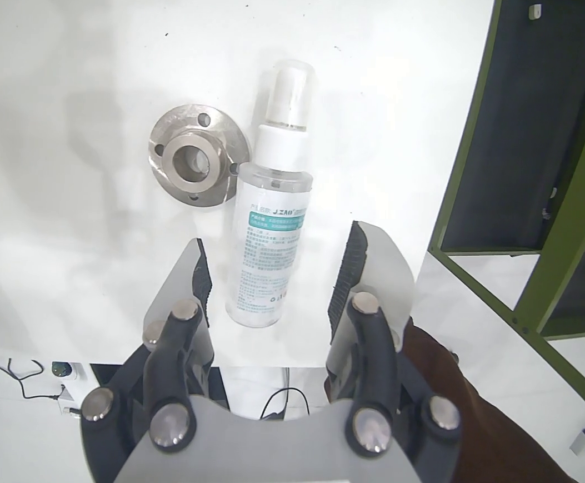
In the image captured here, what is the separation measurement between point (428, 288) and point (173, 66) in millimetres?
1047

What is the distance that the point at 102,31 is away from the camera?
0.12 metres

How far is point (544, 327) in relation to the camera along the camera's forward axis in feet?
1.51

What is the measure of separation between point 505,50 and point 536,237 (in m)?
0.51

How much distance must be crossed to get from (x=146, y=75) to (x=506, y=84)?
781 mm

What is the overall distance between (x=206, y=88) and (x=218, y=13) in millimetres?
35

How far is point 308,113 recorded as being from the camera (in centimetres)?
14.1

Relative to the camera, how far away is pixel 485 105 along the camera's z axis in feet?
2.02

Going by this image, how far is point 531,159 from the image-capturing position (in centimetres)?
67.8

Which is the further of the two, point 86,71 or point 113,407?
point 86,71

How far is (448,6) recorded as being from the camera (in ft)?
0.43

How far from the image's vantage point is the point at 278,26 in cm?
12.9

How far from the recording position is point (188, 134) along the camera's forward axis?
127mm

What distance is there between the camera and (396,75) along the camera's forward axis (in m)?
0.14

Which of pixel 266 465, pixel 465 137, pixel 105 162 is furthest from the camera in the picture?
pixel 465 137

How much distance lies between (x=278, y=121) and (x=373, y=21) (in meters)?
0.07

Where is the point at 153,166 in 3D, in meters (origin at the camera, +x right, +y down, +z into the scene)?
(-0.080, -0.042, 0.146)

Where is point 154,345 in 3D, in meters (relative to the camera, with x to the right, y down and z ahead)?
(-0.041, 0.031, 0.074)

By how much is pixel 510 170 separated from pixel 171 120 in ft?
2.73

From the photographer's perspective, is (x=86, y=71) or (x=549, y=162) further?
(x=549, y=162)

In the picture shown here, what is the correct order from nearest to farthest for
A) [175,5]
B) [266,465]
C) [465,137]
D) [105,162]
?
[266,465] → [175,5] → [105,162] → [465,137]

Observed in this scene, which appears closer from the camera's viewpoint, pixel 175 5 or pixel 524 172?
pixel 175 5

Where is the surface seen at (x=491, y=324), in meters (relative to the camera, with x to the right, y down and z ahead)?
(0.799, 0.340, 1.076)
